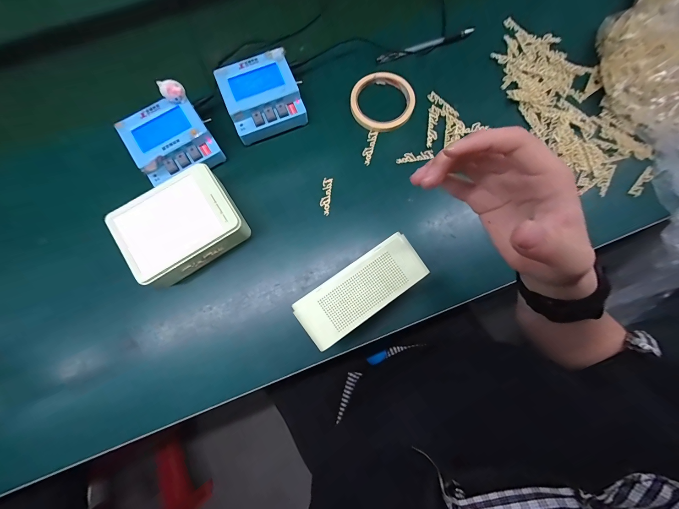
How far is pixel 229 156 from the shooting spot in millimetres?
419

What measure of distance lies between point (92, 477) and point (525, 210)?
4.706ft

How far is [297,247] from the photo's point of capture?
39.8 cm

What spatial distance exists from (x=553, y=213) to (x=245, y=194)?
363 mm

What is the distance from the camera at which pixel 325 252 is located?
1.299ft

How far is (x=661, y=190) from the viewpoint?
406 millimetres

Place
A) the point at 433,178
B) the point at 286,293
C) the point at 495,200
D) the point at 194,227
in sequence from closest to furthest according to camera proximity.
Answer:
the point at 433,178 → the point at 495,200 → the point at 194,227 → the point at 286,293

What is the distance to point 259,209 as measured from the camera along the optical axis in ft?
1.35

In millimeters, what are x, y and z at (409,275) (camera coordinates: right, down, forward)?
(71, 22, 290)

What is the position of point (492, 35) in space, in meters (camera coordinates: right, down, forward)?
(0.240, -0.343, 0.445)

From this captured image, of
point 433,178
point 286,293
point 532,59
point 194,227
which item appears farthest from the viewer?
point 532,59

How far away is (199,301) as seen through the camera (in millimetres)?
386

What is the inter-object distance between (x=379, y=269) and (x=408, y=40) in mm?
421

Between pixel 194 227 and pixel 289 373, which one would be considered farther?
pixel 289 373

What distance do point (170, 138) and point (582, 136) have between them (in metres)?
0.59

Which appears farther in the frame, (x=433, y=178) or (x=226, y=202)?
(x=226, y=202)

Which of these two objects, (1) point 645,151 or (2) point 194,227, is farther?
(1) point 645,151

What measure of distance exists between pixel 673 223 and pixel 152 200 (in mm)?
688

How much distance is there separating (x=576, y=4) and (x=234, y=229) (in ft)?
2.57

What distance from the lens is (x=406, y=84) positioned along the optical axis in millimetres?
430

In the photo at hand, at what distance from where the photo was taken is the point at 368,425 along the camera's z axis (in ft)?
1.56

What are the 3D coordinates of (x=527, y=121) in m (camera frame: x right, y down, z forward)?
(0.284, -0.200, 0.430)

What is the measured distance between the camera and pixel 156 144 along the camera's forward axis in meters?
0.38
